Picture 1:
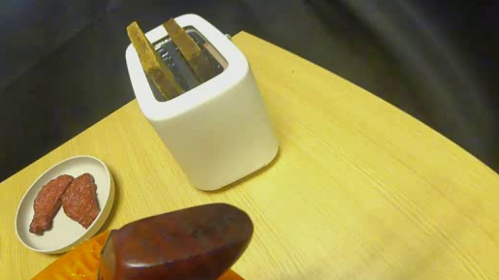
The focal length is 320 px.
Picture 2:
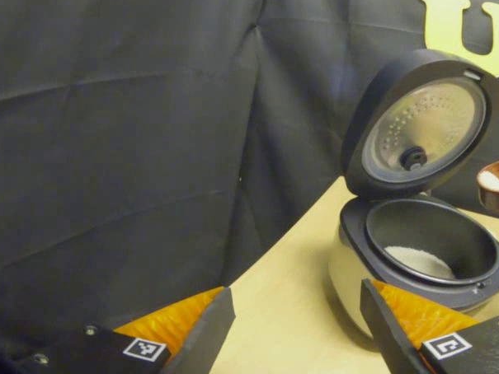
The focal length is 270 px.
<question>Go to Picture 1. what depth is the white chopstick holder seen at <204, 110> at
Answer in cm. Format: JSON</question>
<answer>{"answer_cm": 28.9}</answer>
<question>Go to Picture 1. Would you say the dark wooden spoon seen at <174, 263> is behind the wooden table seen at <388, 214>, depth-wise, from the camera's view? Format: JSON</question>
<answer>{"answer": false}</answer>
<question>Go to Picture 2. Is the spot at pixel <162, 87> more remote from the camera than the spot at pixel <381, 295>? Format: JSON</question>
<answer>{"answer": true}</answer>
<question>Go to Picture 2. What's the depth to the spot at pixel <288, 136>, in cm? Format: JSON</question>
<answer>{"answer_cm": 91.0}</answer>
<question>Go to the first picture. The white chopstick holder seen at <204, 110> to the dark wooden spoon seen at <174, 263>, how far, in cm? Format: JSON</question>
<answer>{"answer_cm": 23.8}</answer>
